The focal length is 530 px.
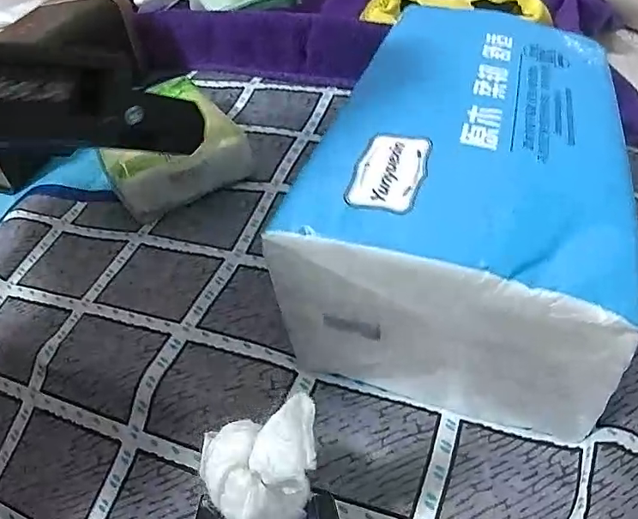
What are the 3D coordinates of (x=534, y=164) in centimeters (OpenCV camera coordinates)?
(5.3, -2.5, 12.2)

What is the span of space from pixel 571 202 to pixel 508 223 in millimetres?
19

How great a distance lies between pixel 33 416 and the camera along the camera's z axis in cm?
14.9

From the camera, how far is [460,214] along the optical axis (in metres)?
0.113

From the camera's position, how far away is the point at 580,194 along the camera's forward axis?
0.381 ft

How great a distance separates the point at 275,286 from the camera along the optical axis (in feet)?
0.425

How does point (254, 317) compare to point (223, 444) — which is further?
point (254, 317)

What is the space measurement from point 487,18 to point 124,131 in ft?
0.477

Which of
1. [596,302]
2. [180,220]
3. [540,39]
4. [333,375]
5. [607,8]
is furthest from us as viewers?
[607,8]

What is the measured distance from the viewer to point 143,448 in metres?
0.140

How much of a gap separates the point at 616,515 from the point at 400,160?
10.6cm

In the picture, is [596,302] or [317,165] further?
[317,165]

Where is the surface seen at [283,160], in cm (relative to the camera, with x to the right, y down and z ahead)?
(-1.5, -4.4, 22.9)

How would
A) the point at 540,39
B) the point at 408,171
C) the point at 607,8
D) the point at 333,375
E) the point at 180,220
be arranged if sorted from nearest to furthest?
1. the point at 408,171
2. the point at 333,375
3. the point at 540,39
4. the point at 180,220
5. the point at 607,8

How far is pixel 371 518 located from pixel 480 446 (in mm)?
36

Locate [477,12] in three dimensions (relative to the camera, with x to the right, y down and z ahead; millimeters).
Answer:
(66, -105, 198)

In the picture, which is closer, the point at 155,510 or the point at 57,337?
the point at 155,510

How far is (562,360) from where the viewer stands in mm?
110

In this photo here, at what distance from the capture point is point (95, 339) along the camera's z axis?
0.549 feet

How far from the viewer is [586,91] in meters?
0.150

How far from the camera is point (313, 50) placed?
0.259 meters

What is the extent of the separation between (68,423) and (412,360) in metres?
0.107

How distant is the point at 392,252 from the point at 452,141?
1.58 inches
